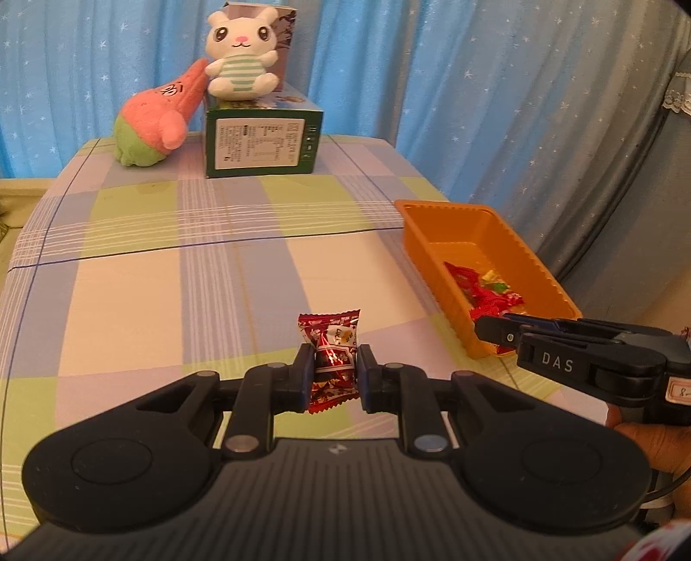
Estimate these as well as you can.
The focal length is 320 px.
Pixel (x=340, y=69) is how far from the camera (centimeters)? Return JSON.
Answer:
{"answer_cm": 78.9}
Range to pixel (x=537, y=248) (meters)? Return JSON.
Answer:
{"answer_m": 1.124}
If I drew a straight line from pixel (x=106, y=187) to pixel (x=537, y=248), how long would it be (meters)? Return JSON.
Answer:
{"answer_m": 1.392}
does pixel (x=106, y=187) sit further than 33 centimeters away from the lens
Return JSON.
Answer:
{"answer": true}
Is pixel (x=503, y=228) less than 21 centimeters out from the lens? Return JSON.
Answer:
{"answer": false}
